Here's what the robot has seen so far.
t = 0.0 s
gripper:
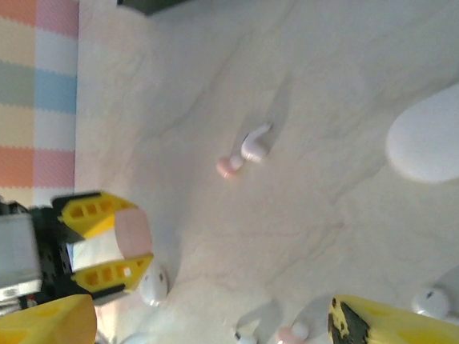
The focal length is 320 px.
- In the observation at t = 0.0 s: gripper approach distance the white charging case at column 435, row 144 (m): 0.074
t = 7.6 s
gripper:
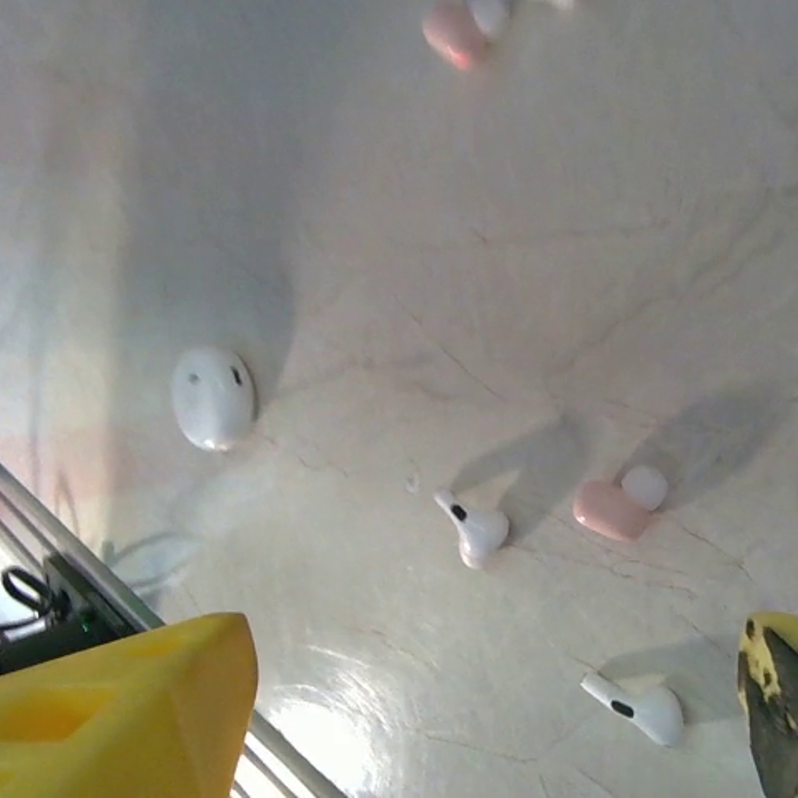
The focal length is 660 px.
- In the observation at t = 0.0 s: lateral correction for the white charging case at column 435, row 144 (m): right: 0.105
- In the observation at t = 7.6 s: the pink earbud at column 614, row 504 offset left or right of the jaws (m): right: 0.033
